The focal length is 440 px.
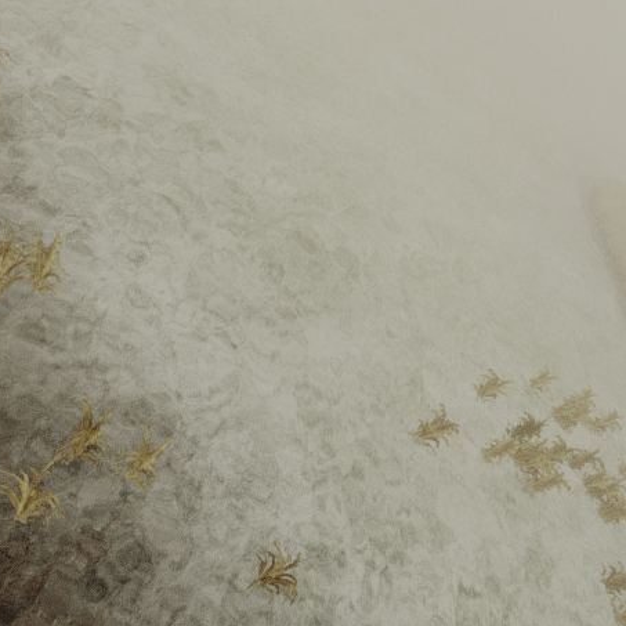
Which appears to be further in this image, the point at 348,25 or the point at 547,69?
the point at 547,69

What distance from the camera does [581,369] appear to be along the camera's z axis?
9131 mm

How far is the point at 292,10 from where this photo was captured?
11.3 meters

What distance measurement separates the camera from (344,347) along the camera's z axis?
230 inches

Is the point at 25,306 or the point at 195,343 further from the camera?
the point at 195,343

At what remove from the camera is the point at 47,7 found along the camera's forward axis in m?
6.32

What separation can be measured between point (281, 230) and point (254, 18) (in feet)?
19.9

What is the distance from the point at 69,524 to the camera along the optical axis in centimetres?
324

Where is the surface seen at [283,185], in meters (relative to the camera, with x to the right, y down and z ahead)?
(-0.41, -1.95, 7.12)

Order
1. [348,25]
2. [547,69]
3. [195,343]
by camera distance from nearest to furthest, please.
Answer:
[195,343] → [348,25] → [547,69]

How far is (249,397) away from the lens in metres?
4.64

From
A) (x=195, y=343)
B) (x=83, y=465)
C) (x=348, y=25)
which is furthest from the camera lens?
(x=348, y=25)

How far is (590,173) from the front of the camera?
20.2 metres

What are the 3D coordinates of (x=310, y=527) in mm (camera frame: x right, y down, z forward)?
(-17, 2076, 4172)

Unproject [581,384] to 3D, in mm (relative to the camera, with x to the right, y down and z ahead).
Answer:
(5733, 1540, 8775)

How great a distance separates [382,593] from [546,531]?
328 cm

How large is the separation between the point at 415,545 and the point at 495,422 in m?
2.84

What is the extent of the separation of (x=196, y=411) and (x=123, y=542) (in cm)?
123

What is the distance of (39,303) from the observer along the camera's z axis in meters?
4.05

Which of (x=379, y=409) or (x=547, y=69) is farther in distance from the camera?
(x=547, y=69)

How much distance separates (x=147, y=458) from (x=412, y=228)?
683cm
